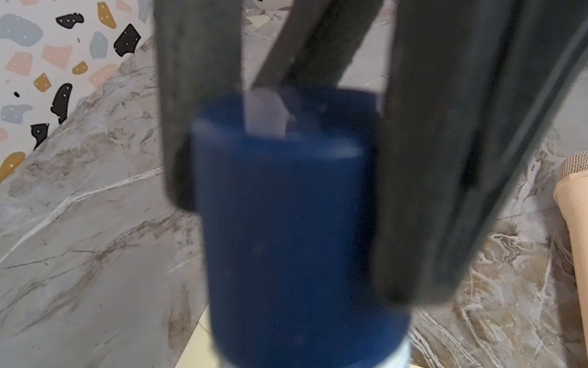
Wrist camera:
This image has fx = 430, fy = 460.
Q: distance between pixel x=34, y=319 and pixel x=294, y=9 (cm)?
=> 42.4 cm
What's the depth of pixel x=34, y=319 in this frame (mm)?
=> 404 mm
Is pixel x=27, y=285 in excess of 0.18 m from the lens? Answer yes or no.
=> Yes
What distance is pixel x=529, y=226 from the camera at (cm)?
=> 36.2 cm
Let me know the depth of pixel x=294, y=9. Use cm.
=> 7.9 cm
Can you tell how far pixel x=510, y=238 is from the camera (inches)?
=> 14.1 in
